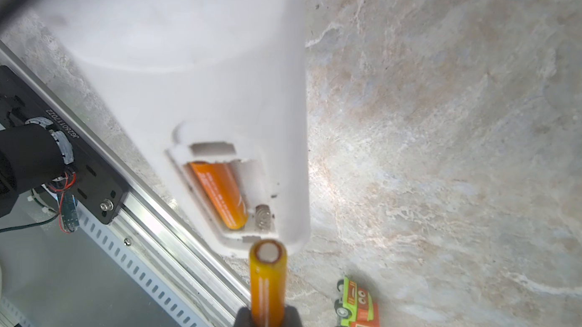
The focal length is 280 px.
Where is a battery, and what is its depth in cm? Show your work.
Pixel: (216, 176)
Edges: (209, 199), (236, 183)
Apparent size = √((236 - 209)² + (199 - 183)²) = 31 px
Physical size ≈ 1.0 cm
Depth = focal length × physical size / apparent size = 280 × 1.0 / 31 = 9.0 cm
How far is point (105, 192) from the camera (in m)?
0.320
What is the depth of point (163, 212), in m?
0.311
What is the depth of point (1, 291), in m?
0.534
